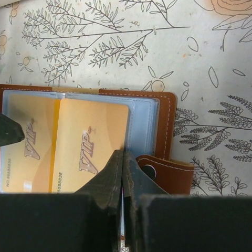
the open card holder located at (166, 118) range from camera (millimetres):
143
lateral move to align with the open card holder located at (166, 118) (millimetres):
right by 27
